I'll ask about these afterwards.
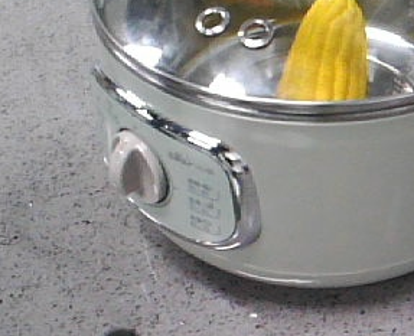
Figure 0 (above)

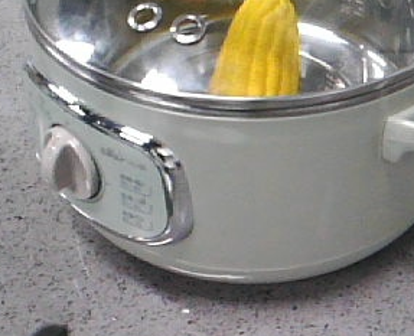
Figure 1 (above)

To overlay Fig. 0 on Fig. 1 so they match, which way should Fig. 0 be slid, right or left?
Left
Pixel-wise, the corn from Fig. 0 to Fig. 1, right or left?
Left
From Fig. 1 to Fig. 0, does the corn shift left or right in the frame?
Right
